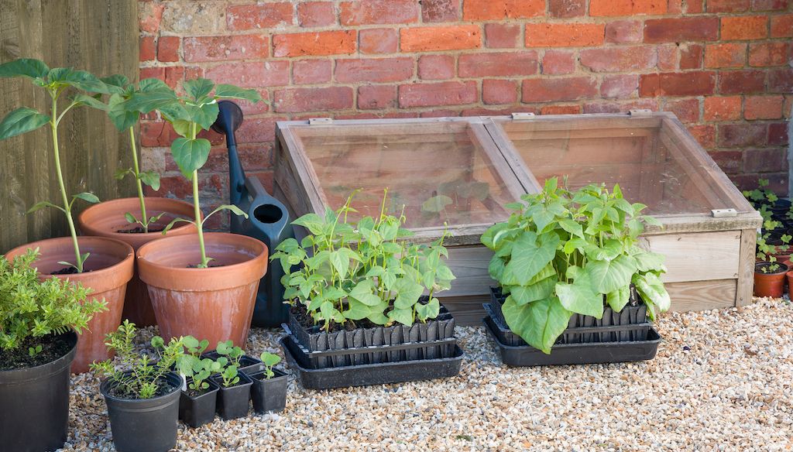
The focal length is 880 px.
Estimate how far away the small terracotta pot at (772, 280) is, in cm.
328.7
